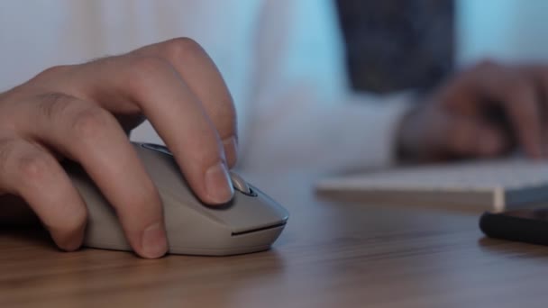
The range from the camera to the computer mouse at (186, 212) is 49.2 cm.
